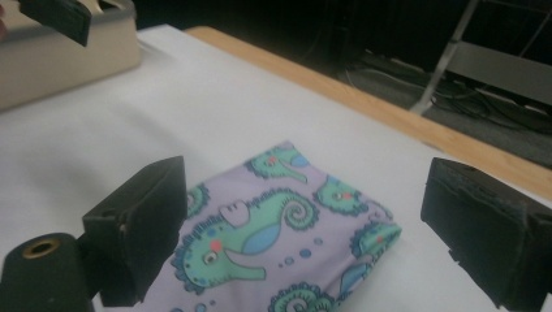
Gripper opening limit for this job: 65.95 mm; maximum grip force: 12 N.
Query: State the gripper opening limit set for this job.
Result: 65.95 mm
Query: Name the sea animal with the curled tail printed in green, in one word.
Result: Seahorse
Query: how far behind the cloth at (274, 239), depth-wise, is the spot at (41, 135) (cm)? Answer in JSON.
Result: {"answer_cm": 10.2}
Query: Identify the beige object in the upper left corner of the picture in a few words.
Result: A beige bin or container
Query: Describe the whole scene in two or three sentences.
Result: A folded lavender cloth printed with green seahorses lies on a white tabletop with a wood-coloured edge, between two dark gripper fingers. A beige container sits at the upper left. The background beyond the table is dark, with cables and a grey metal frame.
